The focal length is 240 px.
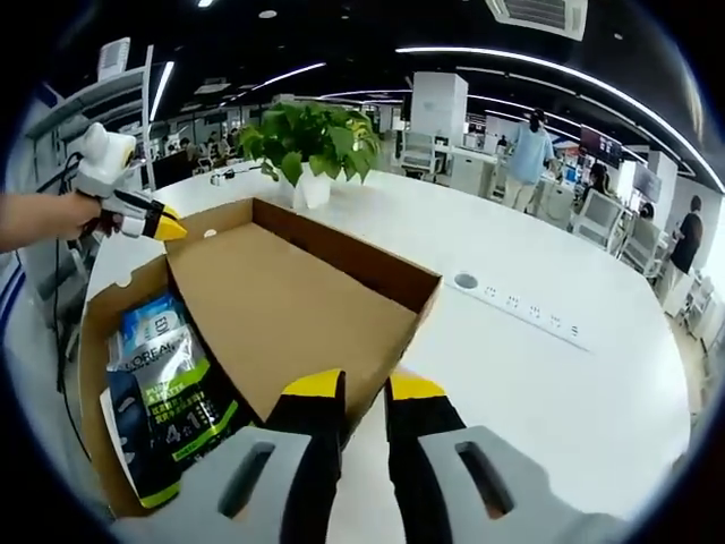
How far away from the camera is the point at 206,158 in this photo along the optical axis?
159.88 inches

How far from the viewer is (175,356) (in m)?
0.156

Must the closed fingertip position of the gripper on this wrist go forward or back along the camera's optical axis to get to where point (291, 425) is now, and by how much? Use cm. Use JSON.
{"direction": "back", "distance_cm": 6.2}

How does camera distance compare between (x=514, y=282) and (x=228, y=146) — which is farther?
(x=228, y=146)

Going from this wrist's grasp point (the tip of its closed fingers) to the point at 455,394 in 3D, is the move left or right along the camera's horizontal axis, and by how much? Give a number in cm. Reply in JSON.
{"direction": "right", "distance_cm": 8.2}

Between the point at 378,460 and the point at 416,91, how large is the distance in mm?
5997

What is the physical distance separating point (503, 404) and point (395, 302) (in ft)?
0.539

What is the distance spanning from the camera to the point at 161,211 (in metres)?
0.222

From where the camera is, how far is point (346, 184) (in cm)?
82.9

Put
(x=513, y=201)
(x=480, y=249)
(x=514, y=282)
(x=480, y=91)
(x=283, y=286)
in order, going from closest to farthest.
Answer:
(x=283, y=286) < (x=514, y=282) < (x=480, y=249) < (x=513, y=201) < (x=480, y=91)

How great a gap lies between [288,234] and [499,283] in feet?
1.114

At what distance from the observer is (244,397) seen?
11.2 centimetres

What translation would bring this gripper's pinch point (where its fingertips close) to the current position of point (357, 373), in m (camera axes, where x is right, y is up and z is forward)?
(-0.015, -0.010, 0.010)

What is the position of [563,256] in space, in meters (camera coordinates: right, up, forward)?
(0.518, 0.029, 0.458)

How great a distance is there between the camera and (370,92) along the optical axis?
16.436 ft

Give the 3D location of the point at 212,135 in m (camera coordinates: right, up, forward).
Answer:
(-3.902, 3.420, 4.554)

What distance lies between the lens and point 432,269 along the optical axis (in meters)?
0.390

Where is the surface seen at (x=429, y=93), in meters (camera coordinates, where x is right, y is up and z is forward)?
(1.478, 3.892, 4.145)

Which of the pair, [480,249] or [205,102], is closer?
[480,249]

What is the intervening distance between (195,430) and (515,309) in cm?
40.4

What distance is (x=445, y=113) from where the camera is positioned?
165.65 inches

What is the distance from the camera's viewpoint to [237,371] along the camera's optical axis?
0.413 feet

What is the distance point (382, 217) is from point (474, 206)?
343 millimetres

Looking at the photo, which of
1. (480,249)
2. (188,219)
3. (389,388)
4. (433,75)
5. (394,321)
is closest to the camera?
(389,388)

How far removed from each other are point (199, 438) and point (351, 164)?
55.6 centimetres

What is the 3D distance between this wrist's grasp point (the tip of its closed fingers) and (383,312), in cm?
6.4
